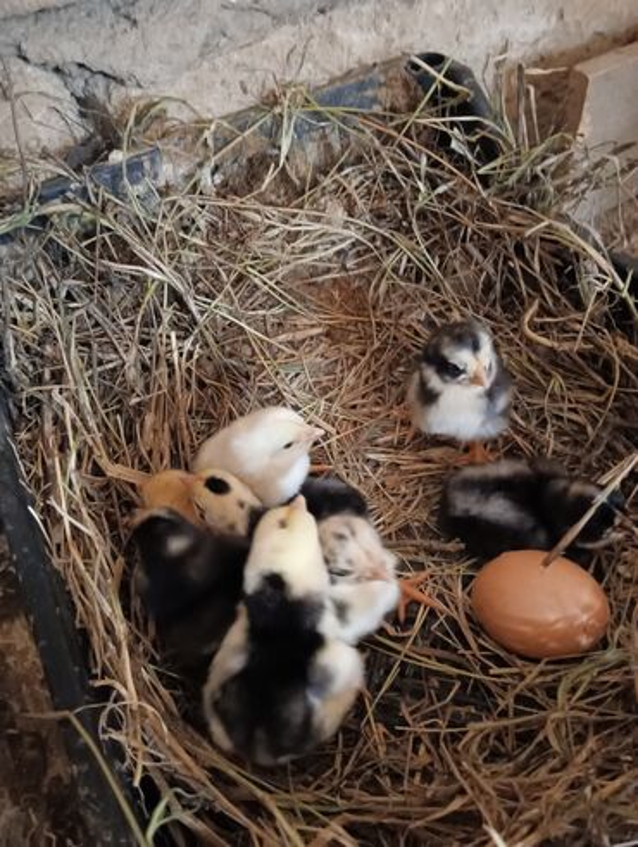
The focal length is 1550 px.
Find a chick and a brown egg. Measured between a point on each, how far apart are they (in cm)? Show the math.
Chick: pixel (283, 649), depth ≈ 56.9 cm
Brown egg: pixel (540, 604), depth ≈ 60.7 cm
Gap across the image ≈ 10.0 cm
Depth gap = 60.7 − 56.9 = 3.8 cm
Distance = √(gap across the image² + depth gap²) = √(10.0² + 3.8²) = 10.7 cm
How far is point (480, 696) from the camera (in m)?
0.62
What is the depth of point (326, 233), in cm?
72.7
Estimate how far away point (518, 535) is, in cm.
64.4
